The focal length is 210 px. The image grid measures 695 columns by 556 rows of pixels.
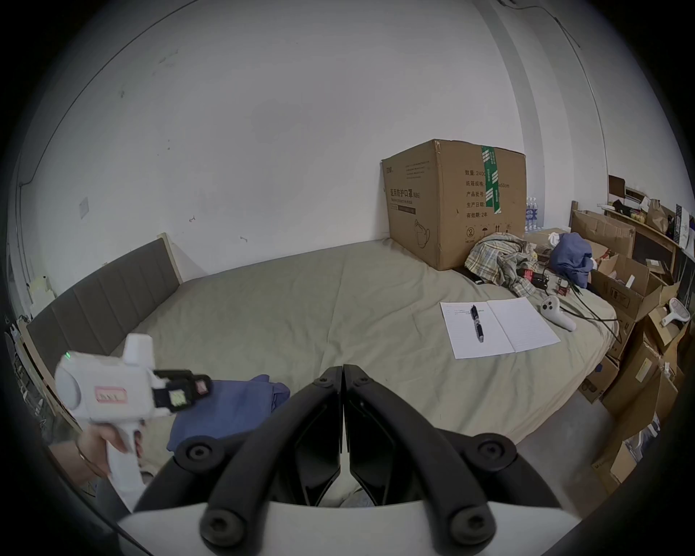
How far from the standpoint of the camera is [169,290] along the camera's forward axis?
100.6cm

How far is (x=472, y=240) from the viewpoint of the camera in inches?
28.35

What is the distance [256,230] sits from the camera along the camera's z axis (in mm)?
1163

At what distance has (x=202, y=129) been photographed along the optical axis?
83.6 cm

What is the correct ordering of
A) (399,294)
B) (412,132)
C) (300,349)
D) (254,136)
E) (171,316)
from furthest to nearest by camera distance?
(412,132) > (254,136) > (171,316) > (399,294) > (300,349)

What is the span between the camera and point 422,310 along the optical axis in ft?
1.77

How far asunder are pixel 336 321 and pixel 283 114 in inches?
46.14

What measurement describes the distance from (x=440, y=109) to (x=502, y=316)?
1333 mm

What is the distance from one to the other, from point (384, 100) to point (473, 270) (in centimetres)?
110.9

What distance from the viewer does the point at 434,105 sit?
0.95m

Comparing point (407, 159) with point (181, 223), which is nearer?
point (407, 159)

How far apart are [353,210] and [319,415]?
1236 millimetres

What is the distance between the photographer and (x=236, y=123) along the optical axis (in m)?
0.88

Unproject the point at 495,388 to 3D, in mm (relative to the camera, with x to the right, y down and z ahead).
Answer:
(270, 200, 278)

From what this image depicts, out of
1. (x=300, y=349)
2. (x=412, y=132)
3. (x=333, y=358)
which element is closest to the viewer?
(x=333, y=358)

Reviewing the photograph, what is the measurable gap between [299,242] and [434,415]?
1150 millimetres

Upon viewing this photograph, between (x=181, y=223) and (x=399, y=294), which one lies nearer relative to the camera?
(x=399, y=294)

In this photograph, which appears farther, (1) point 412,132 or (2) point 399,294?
(1) point 412,132

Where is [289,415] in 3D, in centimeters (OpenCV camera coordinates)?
(-2.1, 4.8, 6.1)

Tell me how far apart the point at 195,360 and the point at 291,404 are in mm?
587

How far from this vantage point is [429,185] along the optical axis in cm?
68.6

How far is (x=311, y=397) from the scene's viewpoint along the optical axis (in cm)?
7.2

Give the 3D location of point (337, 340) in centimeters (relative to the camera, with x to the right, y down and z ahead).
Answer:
(-2.3, 14.9, 48.3)
